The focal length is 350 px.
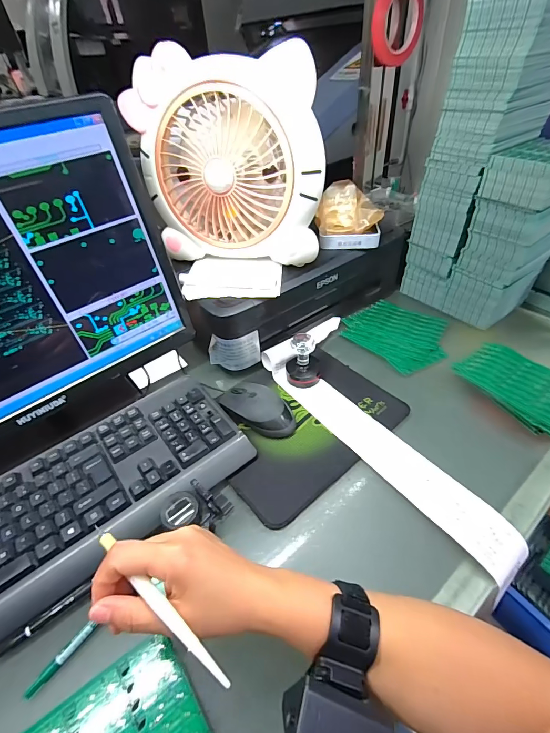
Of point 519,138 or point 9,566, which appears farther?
point 519,138

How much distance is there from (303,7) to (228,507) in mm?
2669

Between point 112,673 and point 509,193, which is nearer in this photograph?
point 112,673

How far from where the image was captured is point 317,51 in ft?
6.964

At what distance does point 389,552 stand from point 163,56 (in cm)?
62.2

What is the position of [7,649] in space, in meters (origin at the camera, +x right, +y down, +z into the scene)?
(-0.241, 0.256, 0.318)

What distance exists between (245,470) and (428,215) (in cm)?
51.0

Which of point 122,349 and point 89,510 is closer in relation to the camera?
point 89,510

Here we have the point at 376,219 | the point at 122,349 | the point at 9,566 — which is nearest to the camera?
the point at 9,566

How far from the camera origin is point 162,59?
0.426m

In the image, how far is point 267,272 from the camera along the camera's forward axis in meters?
0.544

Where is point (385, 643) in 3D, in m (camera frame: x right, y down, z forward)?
(0.078, 0.197, 0.250)

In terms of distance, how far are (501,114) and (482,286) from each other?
0.766 ft

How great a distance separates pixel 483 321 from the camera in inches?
23.56

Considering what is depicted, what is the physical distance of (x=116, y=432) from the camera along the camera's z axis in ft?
1.462

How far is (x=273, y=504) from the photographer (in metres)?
0.402

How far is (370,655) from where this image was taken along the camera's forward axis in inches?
9.64

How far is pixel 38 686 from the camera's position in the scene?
29.4 centimetres

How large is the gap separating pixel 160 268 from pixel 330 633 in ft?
1.402

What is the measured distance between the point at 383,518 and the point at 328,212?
19.20 inches

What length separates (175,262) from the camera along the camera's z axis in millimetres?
595

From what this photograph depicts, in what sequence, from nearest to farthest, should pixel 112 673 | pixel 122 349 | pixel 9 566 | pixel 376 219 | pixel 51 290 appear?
1. pixel 112 673
2. pixel 9 566
3. pixel 51 290
4. pixel 122 349
5. pixel 376 219

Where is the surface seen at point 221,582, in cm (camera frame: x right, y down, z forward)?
(-3.8, 15.3, 24.8)
